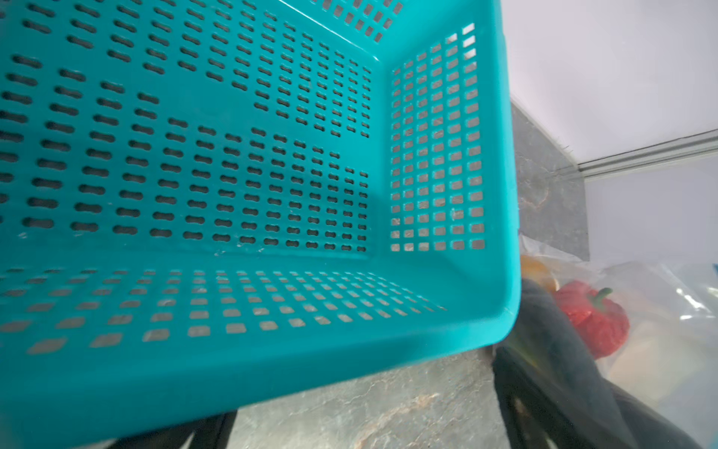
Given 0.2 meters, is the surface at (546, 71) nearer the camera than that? No.
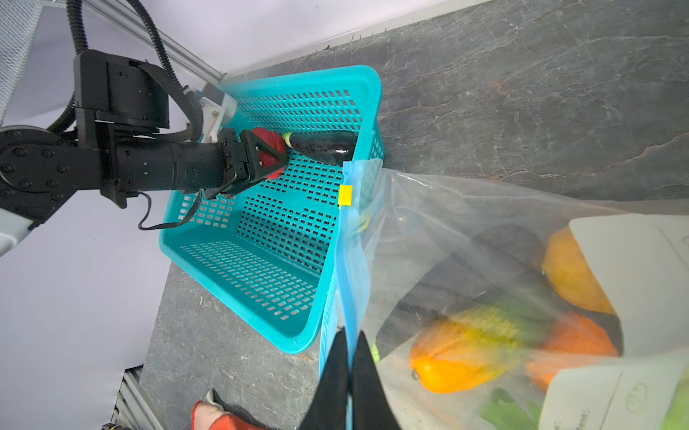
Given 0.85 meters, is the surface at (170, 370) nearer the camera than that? Yes.
